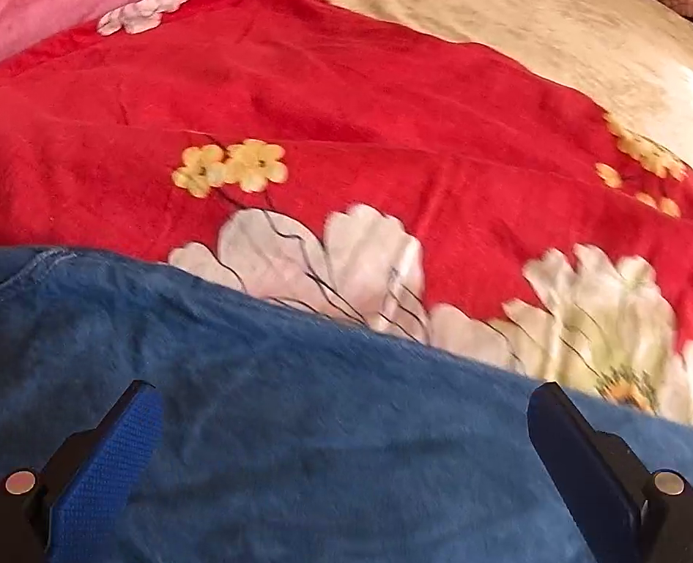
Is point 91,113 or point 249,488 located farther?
point 91,113

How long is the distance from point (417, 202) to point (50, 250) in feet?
0.50

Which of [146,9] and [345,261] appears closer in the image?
[345,261]

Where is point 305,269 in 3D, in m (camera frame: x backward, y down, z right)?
(-0.181, -0.005, -0.017)

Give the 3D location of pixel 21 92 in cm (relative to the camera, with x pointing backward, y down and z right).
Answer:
(-23.1, -12.8, -22.6)

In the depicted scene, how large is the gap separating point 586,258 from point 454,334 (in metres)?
0.09

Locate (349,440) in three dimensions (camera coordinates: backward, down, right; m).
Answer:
(-0.140, 0.052, 0.001)

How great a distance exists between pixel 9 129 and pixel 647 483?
0.30 m

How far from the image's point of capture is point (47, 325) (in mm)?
137

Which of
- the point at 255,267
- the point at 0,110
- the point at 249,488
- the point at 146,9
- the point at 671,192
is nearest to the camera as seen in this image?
the point at 249,488

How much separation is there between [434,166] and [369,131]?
57 millimetres

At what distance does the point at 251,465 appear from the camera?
131mm

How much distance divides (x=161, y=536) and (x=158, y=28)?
0.38 metres

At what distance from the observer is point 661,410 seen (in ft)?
0.56

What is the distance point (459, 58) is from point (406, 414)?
25.6 centimetres

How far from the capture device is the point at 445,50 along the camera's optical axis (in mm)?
290

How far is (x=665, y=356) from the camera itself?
0.18 meters

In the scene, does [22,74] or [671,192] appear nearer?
[671,192]

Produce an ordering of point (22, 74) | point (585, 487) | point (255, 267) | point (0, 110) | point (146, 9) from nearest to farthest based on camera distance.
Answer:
point (585, 487)
point (255, 267)
point (0, 110)
point (22, 74)
point (146, 9)

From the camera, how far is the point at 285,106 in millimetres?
247

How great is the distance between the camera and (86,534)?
0.07 m

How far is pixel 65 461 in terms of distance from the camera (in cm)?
7.1

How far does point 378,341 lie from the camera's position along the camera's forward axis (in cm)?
15.8
